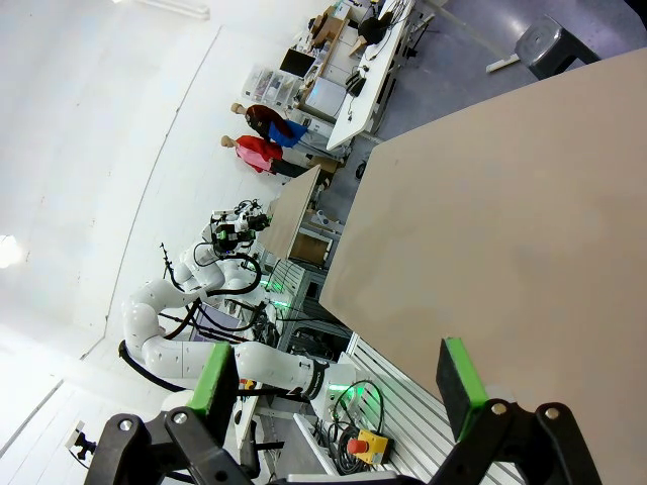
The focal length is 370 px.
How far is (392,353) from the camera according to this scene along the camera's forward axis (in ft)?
2.427

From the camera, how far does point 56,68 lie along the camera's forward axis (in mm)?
3726

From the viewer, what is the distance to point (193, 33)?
4.515m

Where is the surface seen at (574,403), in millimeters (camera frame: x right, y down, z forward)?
(290, 181, 331)

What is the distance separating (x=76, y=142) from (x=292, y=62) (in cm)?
319.3

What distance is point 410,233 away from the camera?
33.24 inches

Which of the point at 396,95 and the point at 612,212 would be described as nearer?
the point at 612,212

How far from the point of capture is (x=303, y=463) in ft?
3.533

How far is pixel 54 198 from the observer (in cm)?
406.1

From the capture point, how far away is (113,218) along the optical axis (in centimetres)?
449.5

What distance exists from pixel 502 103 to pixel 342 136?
1219 millimetres

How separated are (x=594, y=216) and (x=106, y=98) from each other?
5455 millimetres

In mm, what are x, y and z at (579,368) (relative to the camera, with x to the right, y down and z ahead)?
(300, 143, 346)

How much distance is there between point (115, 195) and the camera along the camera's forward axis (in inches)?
175.96

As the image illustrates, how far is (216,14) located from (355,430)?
5662mm

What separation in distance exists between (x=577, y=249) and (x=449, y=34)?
3381 mm

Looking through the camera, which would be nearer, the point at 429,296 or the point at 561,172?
the point at 561,172

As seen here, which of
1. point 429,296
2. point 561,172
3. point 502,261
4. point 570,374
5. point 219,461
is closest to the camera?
point 219,461

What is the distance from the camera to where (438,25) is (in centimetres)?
329.6

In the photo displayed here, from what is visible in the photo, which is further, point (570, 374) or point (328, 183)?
point (328, 183)

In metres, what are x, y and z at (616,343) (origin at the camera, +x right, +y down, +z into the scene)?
(0.326, 0.107, 0.311)

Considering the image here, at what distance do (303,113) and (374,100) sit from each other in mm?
4163

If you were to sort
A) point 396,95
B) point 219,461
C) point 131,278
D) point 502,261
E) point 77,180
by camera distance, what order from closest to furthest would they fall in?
point 219,461
point 502,261
point 396,95
point 77,180
point 131,278
